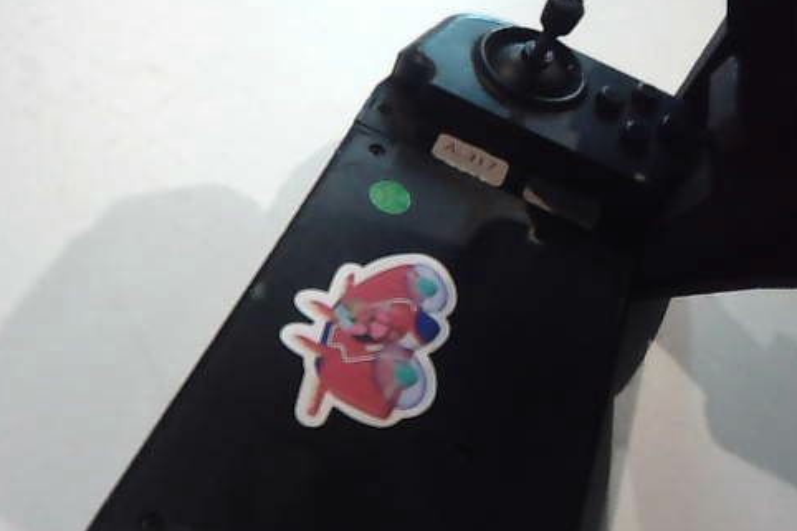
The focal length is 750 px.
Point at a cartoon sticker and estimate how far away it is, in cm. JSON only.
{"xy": [372, 334], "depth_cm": 15.7}
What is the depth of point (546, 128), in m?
0.189
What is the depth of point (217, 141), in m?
0.206
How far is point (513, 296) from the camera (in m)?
0.171
